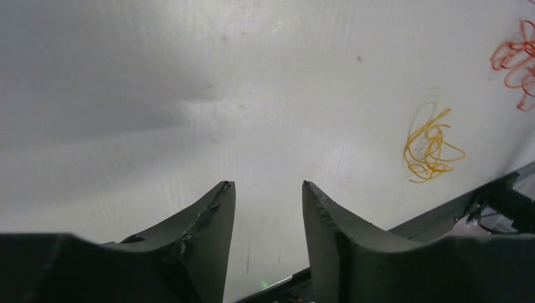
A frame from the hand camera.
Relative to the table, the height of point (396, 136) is 0.000 m.
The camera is 0.171 m above the table.
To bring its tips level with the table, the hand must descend 0.072 m.
